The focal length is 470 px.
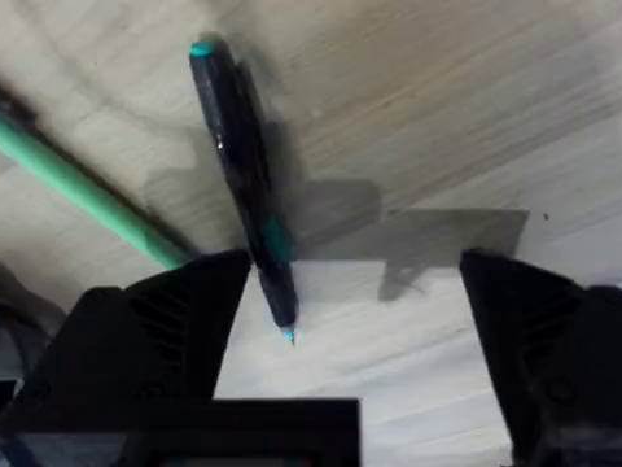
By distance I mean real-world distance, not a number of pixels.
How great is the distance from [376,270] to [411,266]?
1.6 centimetres

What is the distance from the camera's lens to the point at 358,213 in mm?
190

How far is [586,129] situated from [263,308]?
0.517 ft

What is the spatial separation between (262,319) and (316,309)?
0.028m

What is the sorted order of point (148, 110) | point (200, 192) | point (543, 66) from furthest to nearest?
point (200, 192) > point (148, 110) > point (543, 66)

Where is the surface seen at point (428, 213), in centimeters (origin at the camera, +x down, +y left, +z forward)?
(-0.8, -4.7, 18.8)

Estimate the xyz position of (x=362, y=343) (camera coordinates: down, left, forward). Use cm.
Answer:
(5.7, -2.7, 24.5)

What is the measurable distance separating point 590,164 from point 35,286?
0.797ft

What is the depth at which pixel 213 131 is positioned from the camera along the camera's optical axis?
0.160 meters

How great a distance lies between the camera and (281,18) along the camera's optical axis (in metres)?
0.144

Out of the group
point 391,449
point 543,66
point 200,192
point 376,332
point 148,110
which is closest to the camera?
point 543,66

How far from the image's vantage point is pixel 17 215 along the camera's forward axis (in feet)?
0.665

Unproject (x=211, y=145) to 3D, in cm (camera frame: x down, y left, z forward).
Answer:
(-3.2, 3.6, 17.5)

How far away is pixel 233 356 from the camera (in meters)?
0.258

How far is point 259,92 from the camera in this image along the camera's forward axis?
0.160 meters

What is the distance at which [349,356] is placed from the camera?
0.830ft

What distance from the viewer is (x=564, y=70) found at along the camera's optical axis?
0.147 m

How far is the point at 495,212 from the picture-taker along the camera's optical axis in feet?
0.606

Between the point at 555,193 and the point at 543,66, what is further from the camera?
the point at 555,193

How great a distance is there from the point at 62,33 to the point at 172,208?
70mm

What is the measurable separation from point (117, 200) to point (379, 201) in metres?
0.102

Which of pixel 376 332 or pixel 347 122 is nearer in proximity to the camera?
pixel 347 122

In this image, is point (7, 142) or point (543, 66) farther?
point (7, 142)
